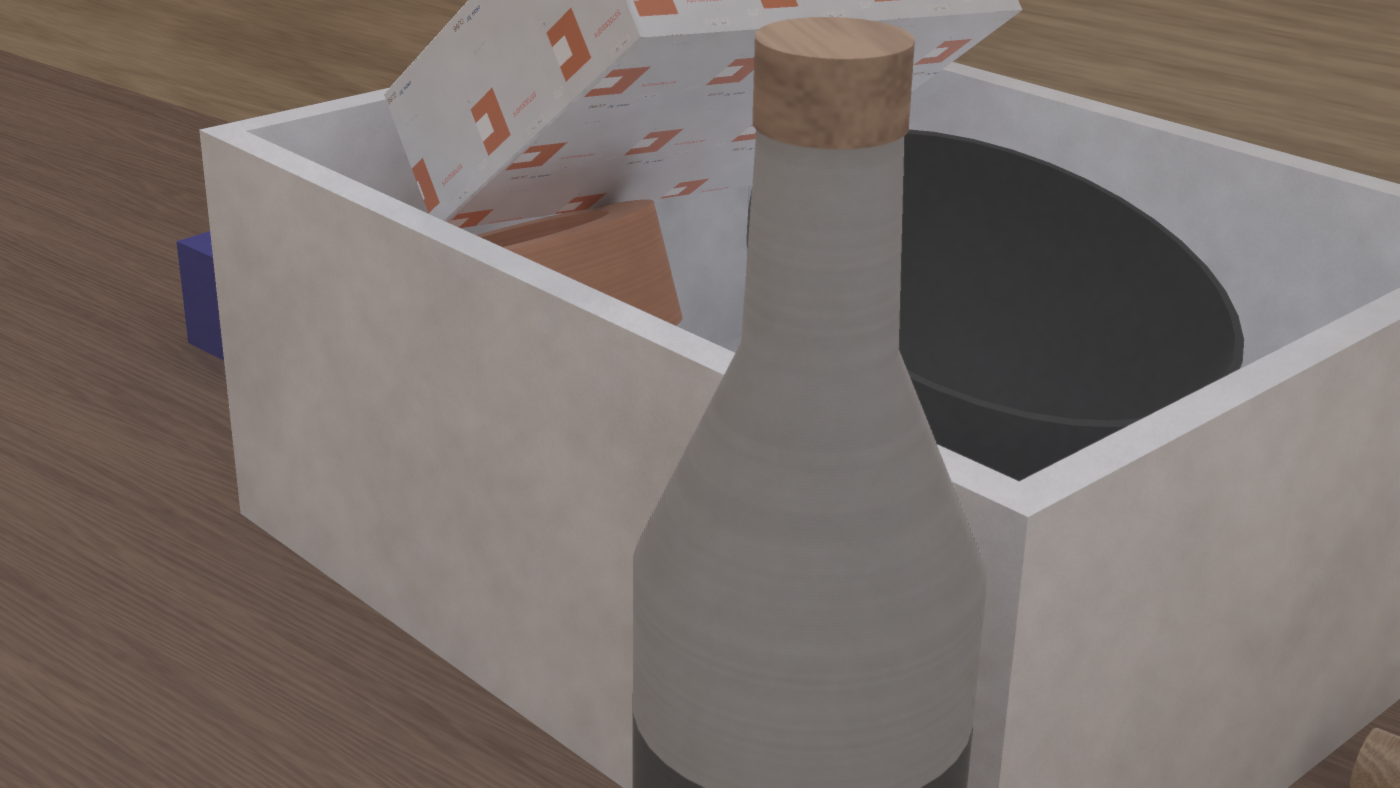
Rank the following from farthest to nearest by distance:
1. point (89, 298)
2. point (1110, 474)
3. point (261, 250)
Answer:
1. point (89, 298)
2. point (261, 250)
3. point (1110, 474)

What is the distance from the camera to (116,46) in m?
1.430

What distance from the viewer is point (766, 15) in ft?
2.093

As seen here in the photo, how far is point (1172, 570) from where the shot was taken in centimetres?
51.0

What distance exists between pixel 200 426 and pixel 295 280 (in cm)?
19.6

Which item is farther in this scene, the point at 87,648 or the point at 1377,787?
the point at 87,648

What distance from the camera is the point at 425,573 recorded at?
2.222ft

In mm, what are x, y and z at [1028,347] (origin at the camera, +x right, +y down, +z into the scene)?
(114, -16, 637)

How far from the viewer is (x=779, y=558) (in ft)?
1.181

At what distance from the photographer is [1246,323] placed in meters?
0.723

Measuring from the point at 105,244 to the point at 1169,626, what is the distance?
734mm

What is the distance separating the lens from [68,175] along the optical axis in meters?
1.164

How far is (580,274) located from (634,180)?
8.0 cm

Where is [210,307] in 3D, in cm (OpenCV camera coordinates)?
(-24.3, -4.3, 91.1)

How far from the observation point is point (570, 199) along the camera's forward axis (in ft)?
2.424

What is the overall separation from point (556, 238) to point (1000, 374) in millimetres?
172

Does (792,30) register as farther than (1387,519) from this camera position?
No

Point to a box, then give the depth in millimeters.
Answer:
[615, 96], 643 millimeters
